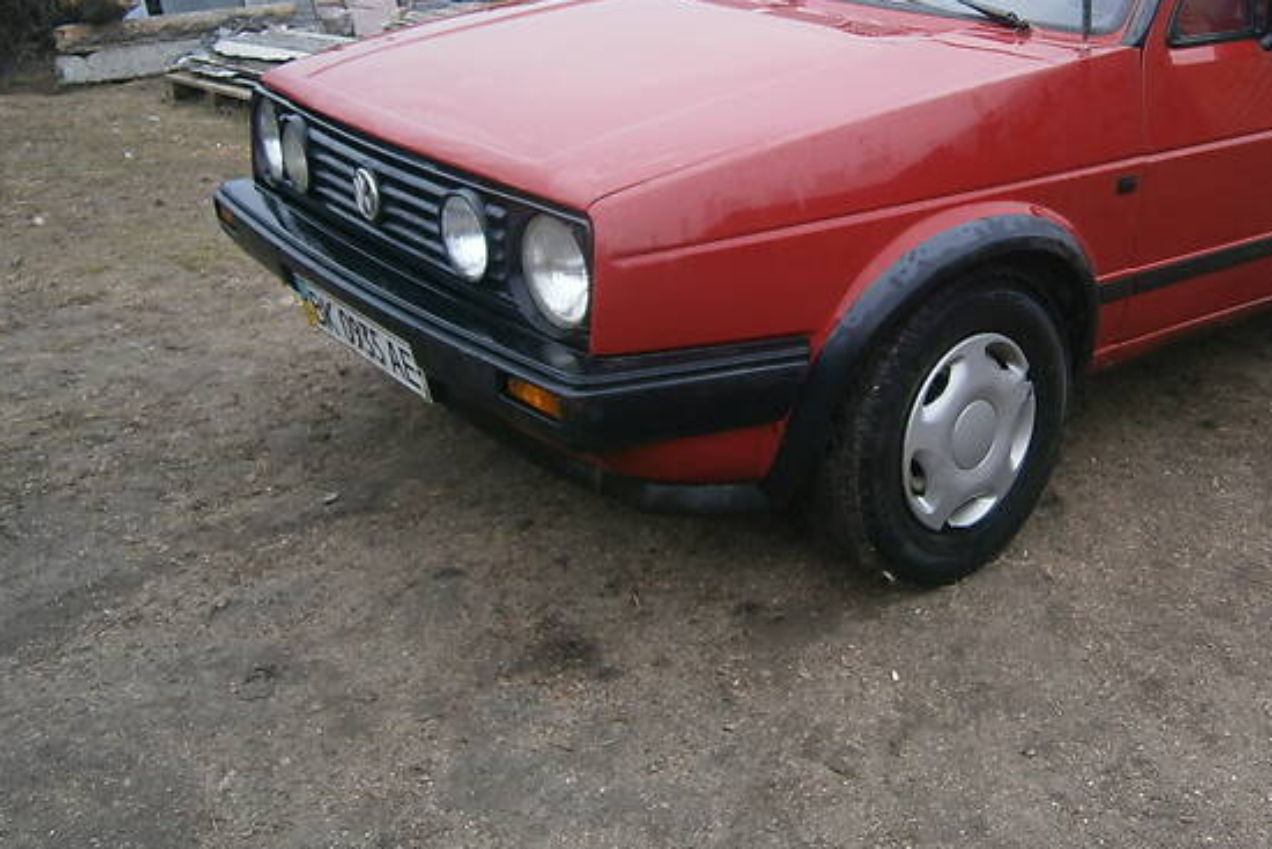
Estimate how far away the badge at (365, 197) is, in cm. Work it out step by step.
Edge pixels: (364, 167), (369, 221)
Actual size ≈ 9.3 cm
Size in the image = √((369 - 364)² + (221 - 167)²) = 54 px
Focal length ≈ 1390 px
Distance from the camera = focal length × actual size / size in the image = 1390 × 9.3 / 54 = 239.4 cm
